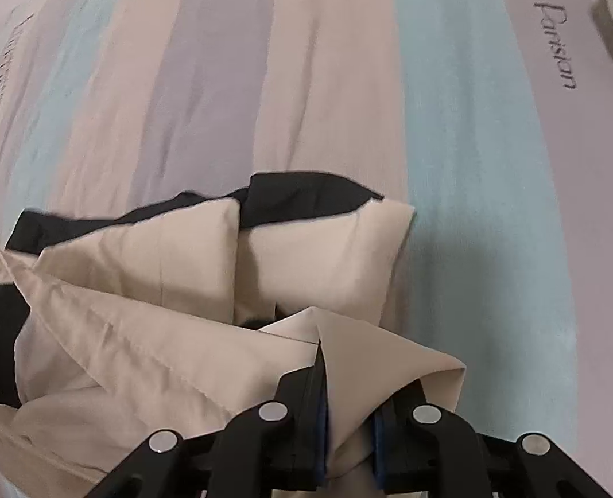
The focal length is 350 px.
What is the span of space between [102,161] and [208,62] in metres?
0.149

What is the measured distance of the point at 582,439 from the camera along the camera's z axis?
0.182 m

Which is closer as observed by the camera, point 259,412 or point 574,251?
point 259,412

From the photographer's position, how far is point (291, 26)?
0.323 metres

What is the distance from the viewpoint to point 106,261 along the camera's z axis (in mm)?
250

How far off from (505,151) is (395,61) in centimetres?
13.4

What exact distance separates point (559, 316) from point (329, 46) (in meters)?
0.323

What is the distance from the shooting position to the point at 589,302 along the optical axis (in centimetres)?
21.2

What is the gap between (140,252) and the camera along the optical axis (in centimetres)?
24.8

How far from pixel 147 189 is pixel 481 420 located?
0.335 meters

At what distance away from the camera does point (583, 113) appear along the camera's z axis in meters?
0.252

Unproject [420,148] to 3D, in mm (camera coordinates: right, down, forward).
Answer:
(92, -84, 274)

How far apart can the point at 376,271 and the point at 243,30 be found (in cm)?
29.6

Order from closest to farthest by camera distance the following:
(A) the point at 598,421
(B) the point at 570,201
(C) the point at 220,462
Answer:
(C) the point at 220,462
(A) the point at 598,421
(B) the point at 570,201

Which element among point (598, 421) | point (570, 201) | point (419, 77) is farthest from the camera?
point (419, 77)

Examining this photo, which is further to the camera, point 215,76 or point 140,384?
point 215,76

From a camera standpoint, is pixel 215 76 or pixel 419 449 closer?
pixel 419 449

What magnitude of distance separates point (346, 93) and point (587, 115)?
244 mm

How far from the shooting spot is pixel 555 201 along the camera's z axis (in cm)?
24.0

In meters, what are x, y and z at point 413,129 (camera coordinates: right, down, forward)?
(0.089, -0.102, 0.280)

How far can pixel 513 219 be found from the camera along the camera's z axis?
0.803ft

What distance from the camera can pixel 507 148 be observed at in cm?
26.0

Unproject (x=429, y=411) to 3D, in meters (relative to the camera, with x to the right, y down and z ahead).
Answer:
(0.029, 0.039, 0.075)
